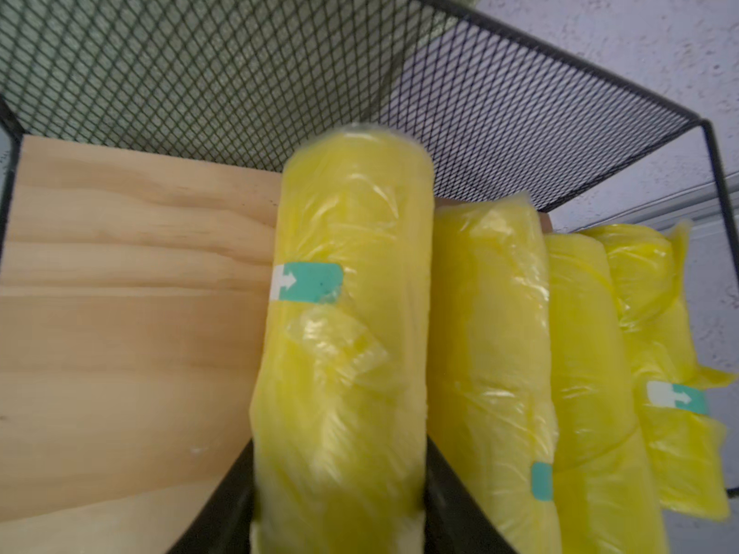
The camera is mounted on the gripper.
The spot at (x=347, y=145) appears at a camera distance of 9 cm.
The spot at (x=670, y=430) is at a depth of 15 cm.
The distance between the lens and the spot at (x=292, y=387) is 7 cm.
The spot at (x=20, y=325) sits 9 cm from the camera.
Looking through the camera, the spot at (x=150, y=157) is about 12 cm away.
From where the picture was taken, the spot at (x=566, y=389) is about 14 cm away.
